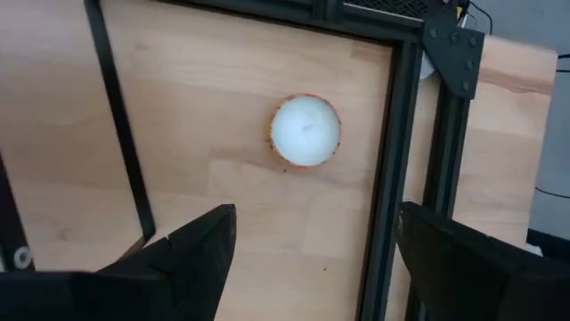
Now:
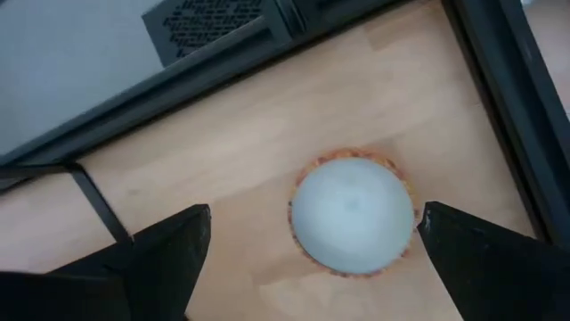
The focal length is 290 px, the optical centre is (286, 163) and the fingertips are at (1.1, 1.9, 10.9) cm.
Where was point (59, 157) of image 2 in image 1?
out of view
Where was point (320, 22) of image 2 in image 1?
[338, 23]
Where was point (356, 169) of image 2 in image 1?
[321, 109]
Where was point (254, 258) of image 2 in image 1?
[219, 138]
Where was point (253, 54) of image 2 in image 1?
[293, 13]
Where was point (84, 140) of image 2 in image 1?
out of view
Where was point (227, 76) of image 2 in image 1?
[269, 13]
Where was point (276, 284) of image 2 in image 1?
[226, 162]
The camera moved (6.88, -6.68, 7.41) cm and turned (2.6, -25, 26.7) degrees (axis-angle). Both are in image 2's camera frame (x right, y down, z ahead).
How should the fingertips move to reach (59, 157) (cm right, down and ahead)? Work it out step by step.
In image 1: out of view, so can't triangulate
Estimated depth ≈ 20.1 cm
Right of the camera ≈ -15.9 cm
Down from the camera ≈ -0.4 cm
Offset = (right, down, depth) - fingertips = (-15.9, -0.4, 20.1) - (1.1, 1.9, 10.9) = (-17.0, -2.3, 9.2) cm
Between the fingers? no
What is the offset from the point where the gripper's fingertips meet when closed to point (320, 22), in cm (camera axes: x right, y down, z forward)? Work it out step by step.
In image 1: (338, 23)
Lens distortion: small
With the camera's turn undone = (338, 23) rotated by (-2.6, 25, -26.7) degrees = (400, -19)
Parallax in x = 400 - 320 = 80 px
Pixels from centre = 400 - 286 = 114 px
Depth = (focal length · move right - pixels from centre · move ahead) / parallax = (290 · 6.88 - 114 · 7.41) / 80 = (1995.2 - 844.74) / 80 = 1150.46 / 80 = 14.4 cm
Right of the camera = (x - centre x) · depth / focal length = (320 - 286) · 14.4 / 290 = 1.7 cm
Down from the camera = (y - centre y) · depth / focal length = (22 - 163) · 14.4 / 290 = -7.0 cm
Offset = (right, down, depth) - fingertips = (1.7, -7.0, 14.4) - (1.1, 1.9, 10.9) = (0.6, -8.9, 3.5) cm
Between the fingers? no
